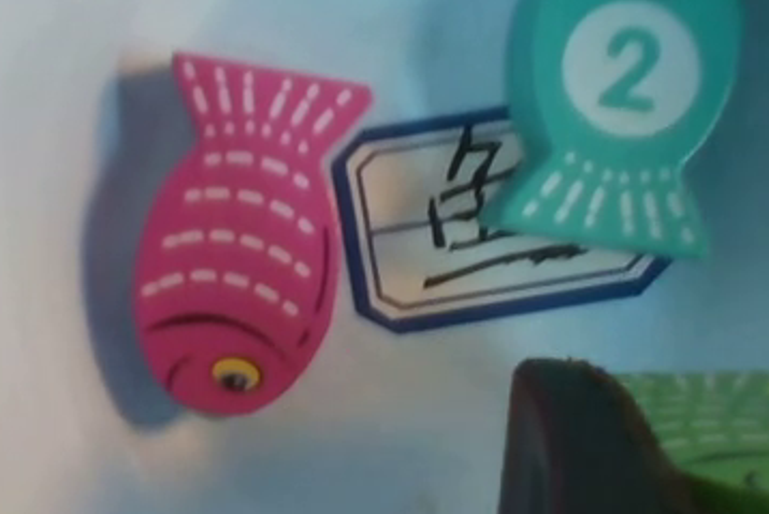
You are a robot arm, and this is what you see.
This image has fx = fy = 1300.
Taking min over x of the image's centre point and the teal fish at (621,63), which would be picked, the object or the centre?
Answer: the centre
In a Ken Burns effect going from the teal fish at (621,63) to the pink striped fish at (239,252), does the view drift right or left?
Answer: left
